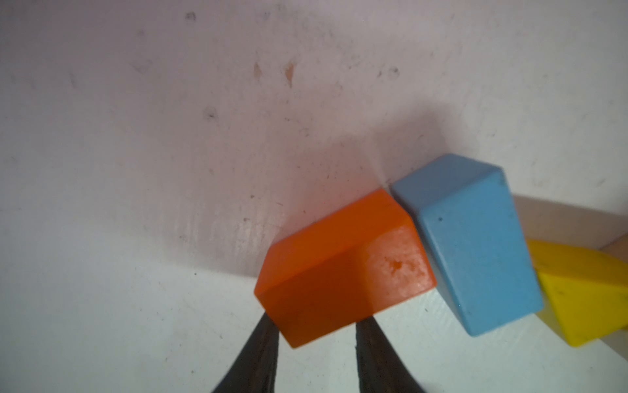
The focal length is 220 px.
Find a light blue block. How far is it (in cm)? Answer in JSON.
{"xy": [476, 245], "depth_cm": 7.3}
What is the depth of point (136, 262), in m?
0.109
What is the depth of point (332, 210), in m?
0.100
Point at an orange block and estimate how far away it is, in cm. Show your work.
Pixel: (339, 259)
Opposite edges: (260, 303), (417, 234)
Apparent size = √((417 − 260)² + (303 − 234)²) = 171 px
True size ≈ 6.0 cm
Distance from the camera = focal length × true size ÷ apparent size = 220 × 6.0 ÷ 171 = 7.7 cm
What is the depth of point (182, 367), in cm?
12.9
